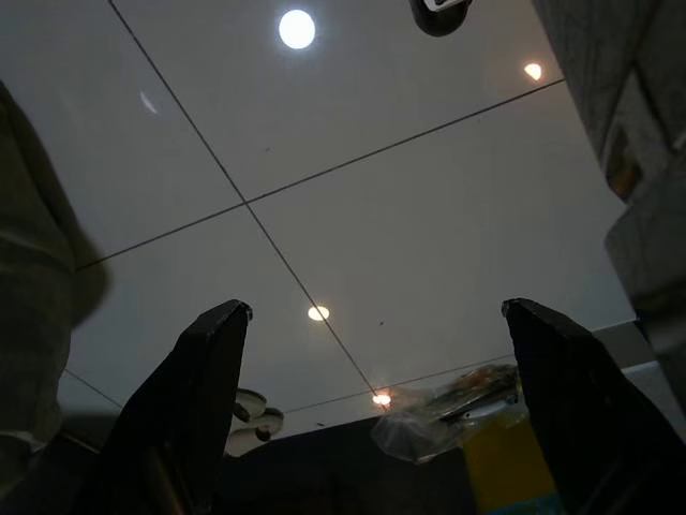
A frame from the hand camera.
Depth of point [224, 90] from the viewer? Reply in plain English.
It's about 537 mm away.
Depth of point [271, 381] from the viewer? Reply in plain English.
It's about 920 mm away.
Depth of point [124, 175] from the viewer? Reply in plain English.
It's about 593 mm away.
Depth of point [289, 275] from the viewer? Reply in plain English.
It's about 738 mm away.
Depth of point [197, 108] from the viewer? Reply in plain English.
It's about 549 mm away.
